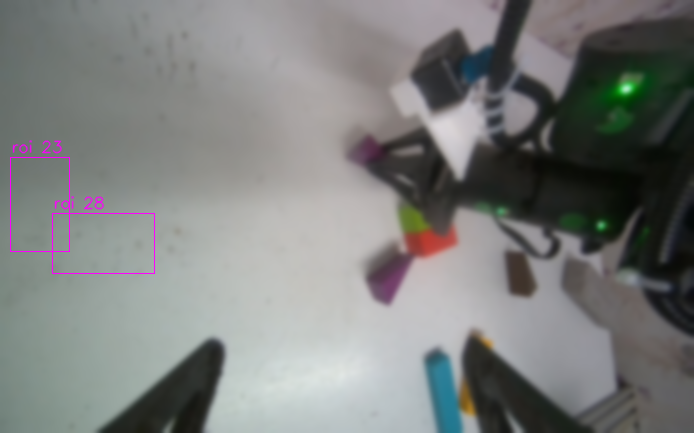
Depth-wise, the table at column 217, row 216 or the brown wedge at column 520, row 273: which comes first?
The table.
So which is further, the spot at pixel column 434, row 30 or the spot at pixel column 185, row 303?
The spot at pixel column 434, row 30.
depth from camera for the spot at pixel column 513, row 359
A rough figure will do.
38 cm.
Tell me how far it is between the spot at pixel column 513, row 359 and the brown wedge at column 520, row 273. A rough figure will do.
13 cm.
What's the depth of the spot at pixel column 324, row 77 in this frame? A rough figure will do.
28 cm.
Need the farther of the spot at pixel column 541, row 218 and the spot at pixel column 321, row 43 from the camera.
The spot at pixel column 321, row 43.
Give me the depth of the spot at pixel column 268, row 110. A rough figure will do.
25 cm.
